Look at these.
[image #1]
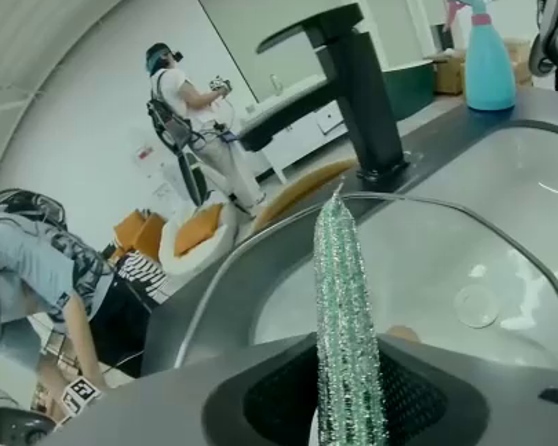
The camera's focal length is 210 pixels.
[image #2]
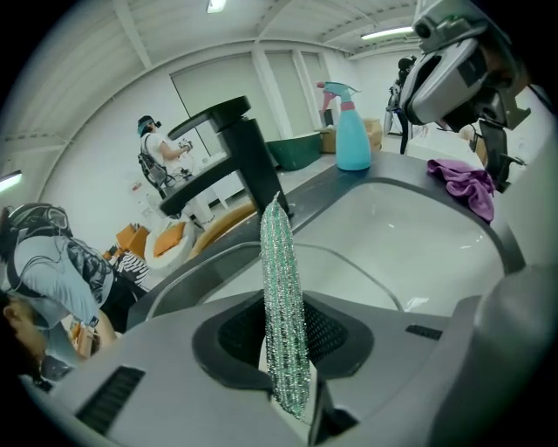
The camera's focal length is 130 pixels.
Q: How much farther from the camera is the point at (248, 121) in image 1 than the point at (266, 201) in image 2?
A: 174.2 cm.
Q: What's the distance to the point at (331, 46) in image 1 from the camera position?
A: About 14.4 cm.
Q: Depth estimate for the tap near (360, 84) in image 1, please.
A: About 16.0 cm.
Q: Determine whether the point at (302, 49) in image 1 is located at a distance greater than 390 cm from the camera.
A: No.
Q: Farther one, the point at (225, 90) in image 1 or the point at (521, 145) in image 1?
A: The point at (225, 90) in image 1.
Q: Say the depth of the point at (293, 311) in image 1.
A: About 19.1 cm.
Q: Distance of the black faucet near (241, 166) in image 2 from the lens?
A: About 14.4 cm.
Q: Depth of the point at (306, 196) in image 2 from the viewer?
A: About 25.0 cm.
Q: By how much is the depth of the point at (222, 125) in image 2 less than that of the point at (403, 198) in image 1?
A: 7.0 cm.
